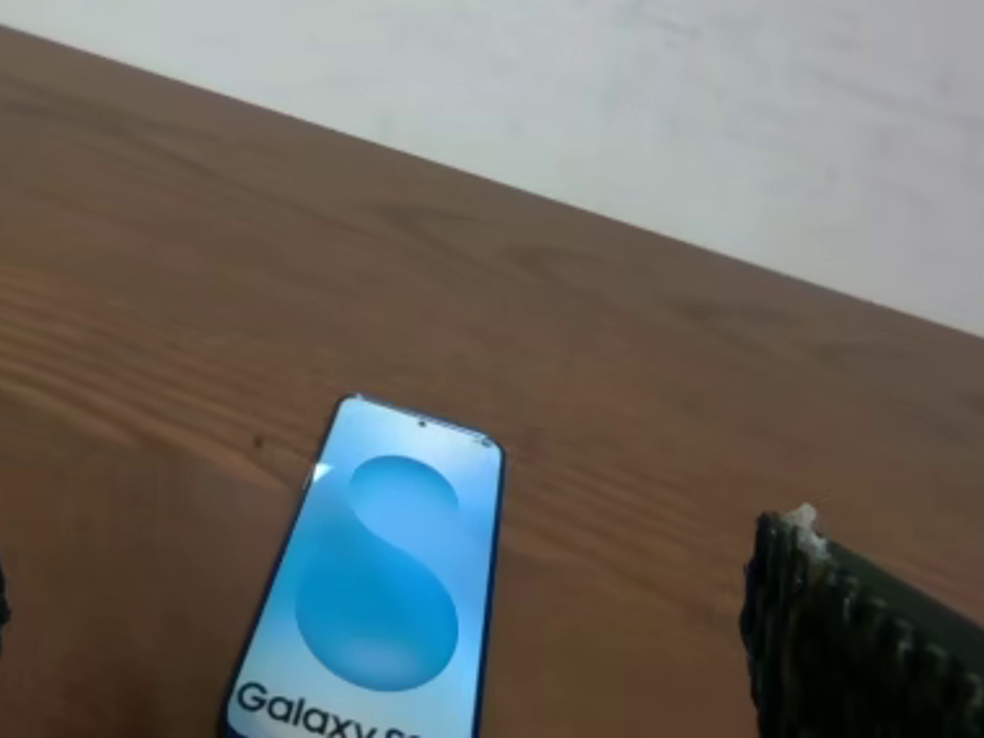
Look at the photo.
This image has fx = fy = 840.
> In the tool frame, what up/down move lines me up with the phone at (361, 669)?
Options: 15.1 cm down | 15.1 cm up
15.1 cm down
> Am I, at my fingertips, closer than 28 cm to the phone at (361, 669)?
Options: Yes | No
Yes
